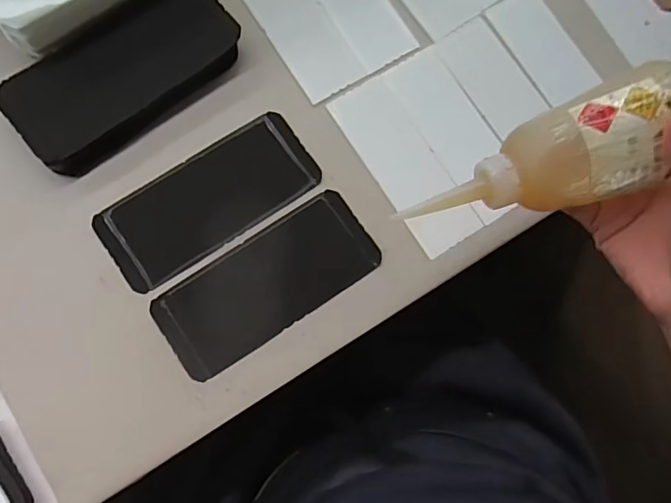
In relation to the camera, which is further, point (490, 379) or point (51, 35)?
point (490, 379)

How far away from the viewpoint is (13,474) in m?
0.32

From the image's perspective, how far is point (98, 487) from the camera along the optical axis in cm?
33.1

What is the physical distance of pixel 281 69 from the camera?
41.0cm

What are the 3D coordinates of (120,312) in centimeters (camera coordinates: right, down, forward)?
(-15.6, 4.4, 36.0)

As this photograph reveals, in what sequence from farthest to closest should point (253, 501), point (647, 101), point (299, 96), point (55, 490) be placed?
point (253, 501)
point (299, 96)
point (55, 490)
point (647, 101)

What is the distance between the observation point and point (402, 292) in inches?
15.24

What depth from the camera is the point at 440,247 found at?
395mm

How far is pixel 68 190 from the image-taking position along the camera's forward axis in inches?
14.51

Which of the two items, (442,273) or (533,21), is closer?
(442,273)

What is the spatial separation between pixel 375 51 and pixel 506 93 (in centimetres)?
10.9

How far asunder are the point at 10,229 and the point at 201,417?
19.4cm

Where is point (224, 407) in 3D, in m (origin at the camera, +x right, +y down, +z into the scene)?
(-0.079, 0.111, 0.355)

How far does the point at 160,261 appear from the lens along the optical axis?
36.9 cm

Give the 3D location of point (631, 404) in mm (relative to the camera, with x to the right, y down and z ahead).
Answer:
(377, 198, 668)

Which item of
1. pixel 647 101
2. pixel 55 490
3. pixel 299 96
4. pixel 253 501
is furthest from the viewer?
pixel 253 501

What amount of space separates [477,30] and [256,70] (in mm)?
183

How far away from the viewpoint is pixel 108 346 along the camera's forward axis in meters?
0.36

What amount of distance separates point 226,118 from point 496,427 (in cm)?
36.3

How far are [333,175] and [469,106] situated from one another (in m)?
0.12

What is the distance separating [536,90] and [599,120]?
147 millimetres

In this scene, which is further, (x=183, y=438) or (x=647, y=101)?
(x=183, y=438)

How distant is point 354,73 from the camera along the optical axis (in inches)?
16.38
